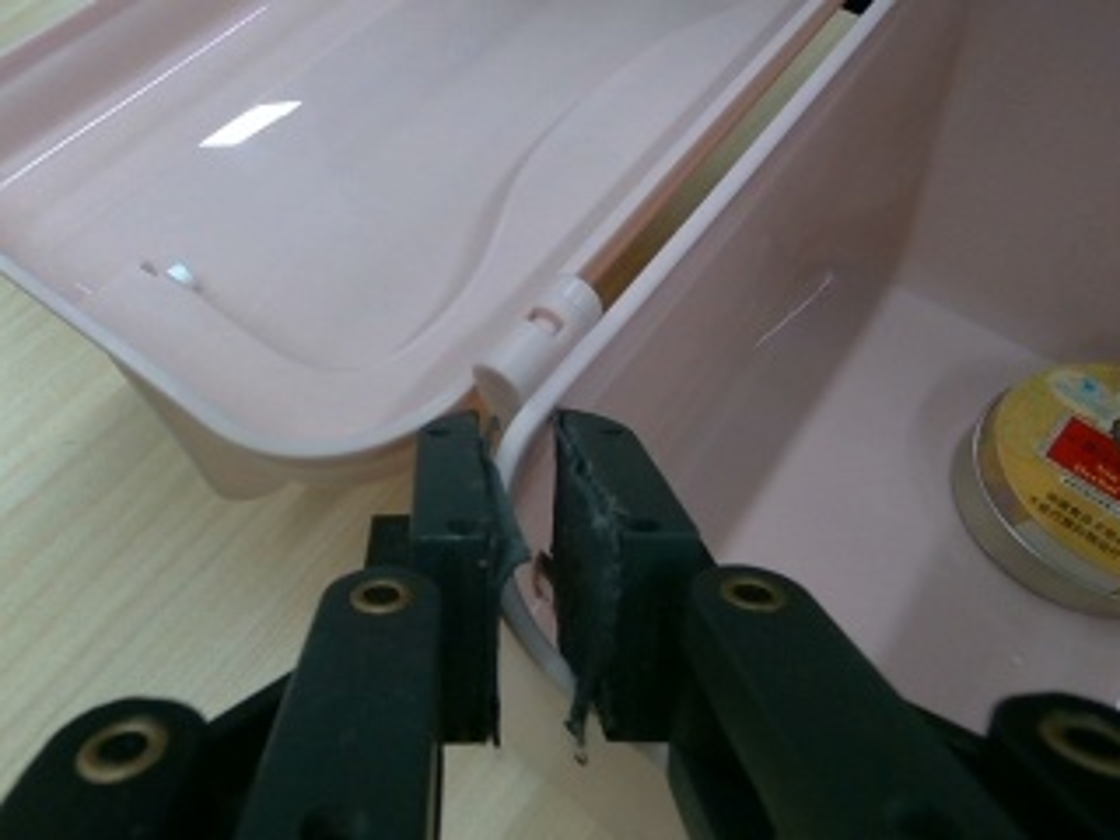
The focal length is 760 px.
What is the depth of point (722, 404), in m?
0.242
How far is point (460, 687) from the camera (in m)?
0.077
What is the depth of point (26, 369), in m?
0.260
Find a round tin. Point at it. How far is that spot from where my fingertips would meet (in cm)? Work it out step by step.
Where the fingertips would meet: pixel (523, 470), depth ≈ 11.4 cm
Round tin: pixel (1079, 456), depth ≈ 20.8 cm
Ahead = object depth - fingertip depth = 20.8 - 11.4 = 9.4 cm
Right of the fingertips ≈ 16.2 cm
Down from the fingertips ≈ 0.3 cm
Straight-line distance = √(ahead² + right² + down²) = √(9.4² + 16.2² + 0.3²) = 18.7 cm
